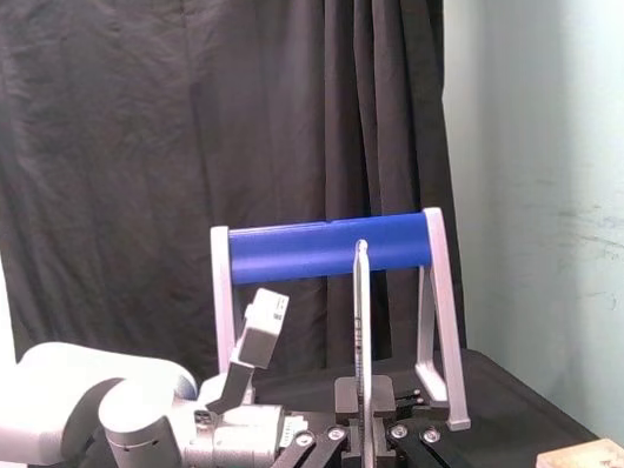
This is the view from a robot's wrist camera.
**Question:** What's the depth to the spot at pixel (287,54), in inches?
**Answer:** about 47.2 inches

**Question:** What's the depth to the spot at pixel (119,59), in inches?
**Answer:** about 50.9 inches

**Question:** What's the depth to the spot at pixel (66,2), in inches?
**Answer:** about 51.4 inches

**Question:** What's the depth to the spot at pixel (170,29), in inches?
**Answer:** about 49.3 inches

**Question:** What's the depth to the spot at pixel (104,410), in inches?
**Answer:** about 15.5 inches

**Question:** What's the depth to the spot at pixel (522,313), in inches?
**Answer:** about 44.5 inches

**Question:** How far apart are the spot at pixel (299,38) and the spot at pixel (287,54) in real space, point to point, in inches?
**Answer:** about 2.0 inches

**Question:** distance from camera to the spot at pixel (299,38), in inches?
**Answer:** about 46.2 inches

